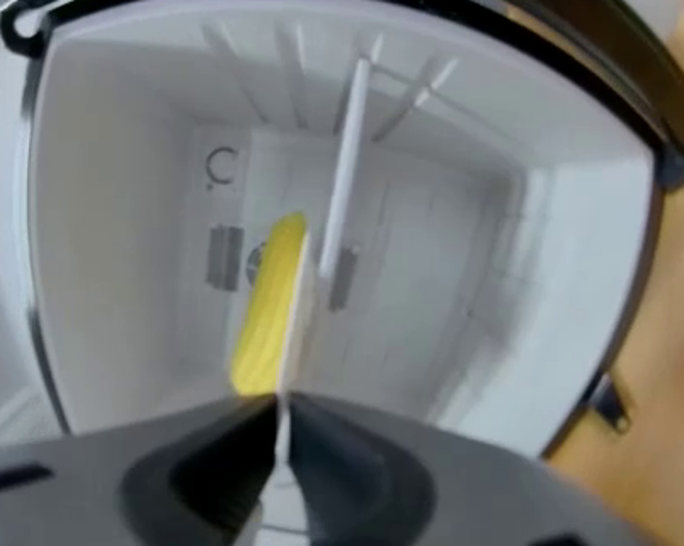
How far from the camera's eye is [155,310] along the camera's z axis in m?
0.248

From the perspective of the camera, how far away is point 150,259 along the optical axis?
0.732 ft

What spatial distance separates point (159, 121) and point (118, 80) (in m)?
0.067

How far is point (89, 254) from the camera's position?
136mm

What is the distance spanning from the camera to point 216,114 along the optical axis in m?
0.217

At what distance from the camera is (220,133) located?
0.259 m

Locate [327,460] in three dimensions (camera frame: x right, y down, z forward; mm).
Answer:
(-2, 64, 77)

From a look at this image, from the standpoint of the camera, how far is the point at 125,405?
19.5 cm

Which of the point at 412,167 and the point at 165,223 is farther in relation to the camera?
the point at 412,167

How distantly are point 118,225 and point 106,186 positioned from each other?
0.038 meters

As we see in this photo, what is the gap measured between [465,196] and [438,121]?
5.74 inches

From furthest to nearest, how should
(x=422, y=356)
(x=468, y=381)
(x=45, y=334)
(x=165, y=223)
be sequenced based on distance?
(x=422, y=356) > (x=468, y=381) > (x=165, y=223) > (x=45, y=334)

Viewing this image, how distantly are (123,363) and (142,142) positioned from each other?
0.223 metres

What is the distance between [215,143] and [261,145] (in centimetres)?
5.8

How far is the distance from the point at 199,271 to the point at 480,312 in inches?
13.88

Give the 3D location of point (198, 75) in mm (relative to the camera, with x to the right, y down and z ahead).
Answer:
(-93, -141, 133)

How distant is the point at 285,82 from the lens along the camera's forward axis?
14.8cm

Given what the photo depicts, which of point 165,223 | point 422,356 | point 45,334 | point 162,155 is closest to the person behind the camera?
point 45,334

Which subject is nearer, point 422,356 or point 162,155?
point 162,155

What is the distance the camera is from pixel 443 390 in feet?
1.065

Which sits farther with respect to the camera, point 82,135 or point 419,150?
point 419,150

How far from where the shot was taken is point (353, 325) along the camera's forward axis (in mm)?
338

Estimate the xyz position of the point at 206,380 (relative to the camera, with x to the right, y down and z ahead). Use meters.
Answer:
(-0.182, 0.153, 0.306)
